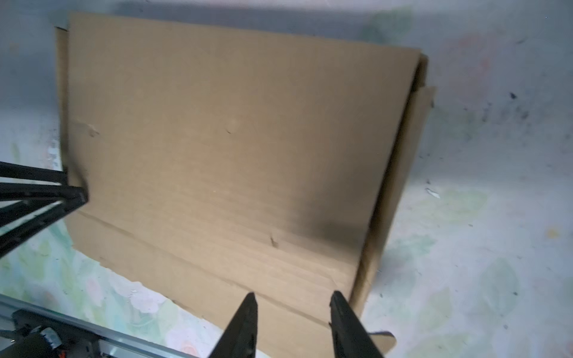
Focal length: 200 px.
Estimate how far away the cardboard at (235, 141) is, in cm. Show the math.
Real span: about 20.3 cm
Endpoints: (216, 324), (248, 30)
Span in the image = sqrt((248 - 216)^2 + (324 - 30)^2) = 296 px
Depth = focal length * real span / span in the image = 200 * 20.3 / 296 = 13.7 cm
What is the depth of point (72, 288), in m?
0.316
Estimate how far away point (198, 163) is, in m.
0.147
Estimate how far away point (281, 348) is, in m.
0.152
